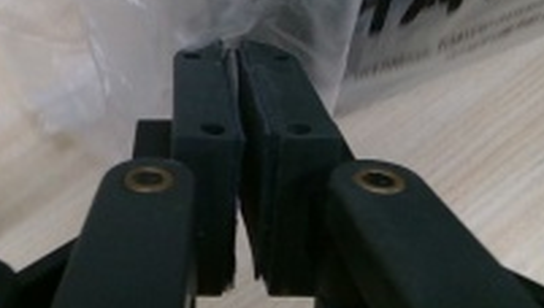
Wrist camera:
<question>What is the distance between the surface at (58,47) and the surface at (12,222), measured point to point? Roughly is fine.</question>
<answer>5 cm</answer>
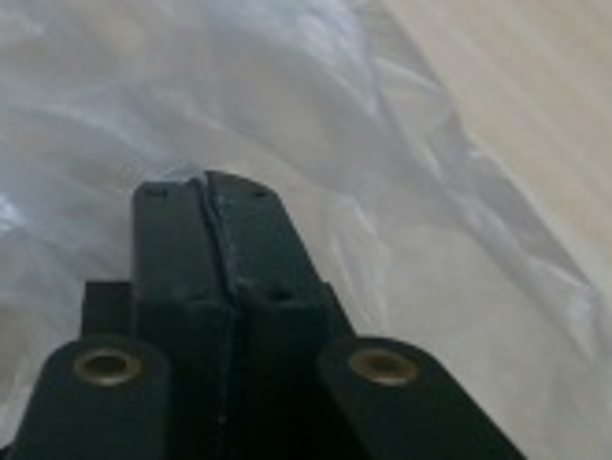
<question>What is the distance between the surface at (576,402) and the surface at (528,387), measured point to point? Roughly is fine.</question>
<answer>1 cm</answer>
